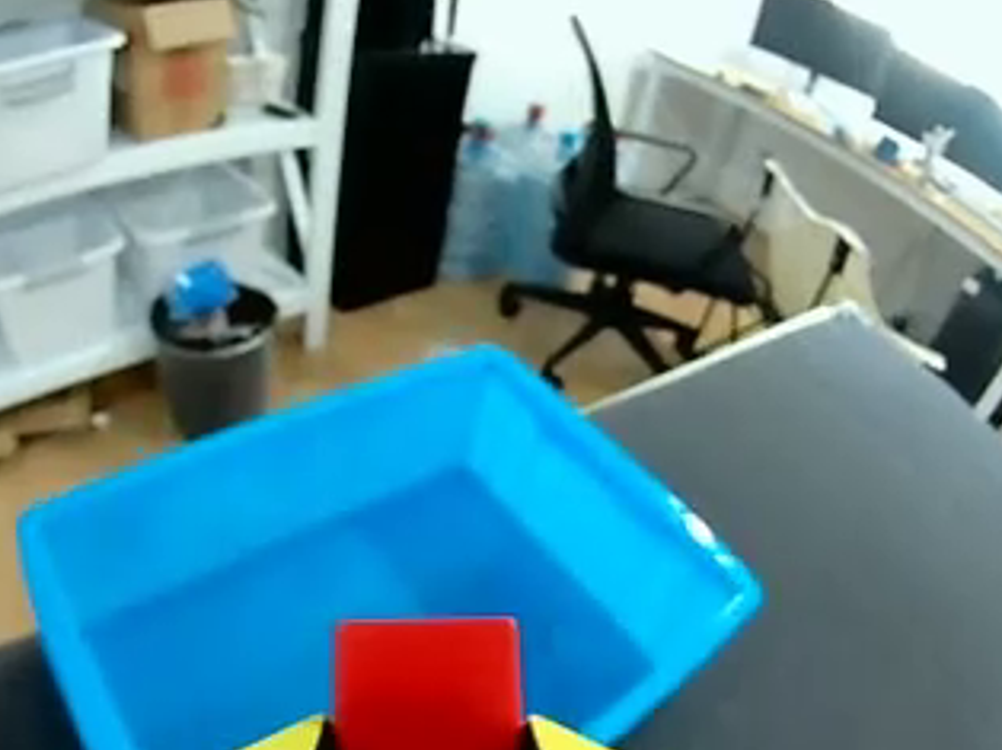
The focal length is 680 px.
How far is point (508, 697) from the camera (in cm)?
11.9
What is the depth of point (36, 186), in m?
0.91
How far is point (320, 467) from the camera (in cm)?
28.6
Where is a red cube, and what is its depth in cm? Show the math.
Position in the image: (426, 706)
Edges: (333, 710), (521, 710)
Span in the image = 521 − 333 = 188 px
Physical span ≈ 3.5 cm
Depth = focal length × physical span / span in the image = 680 × 3.5 / 188 = 12.7 cm
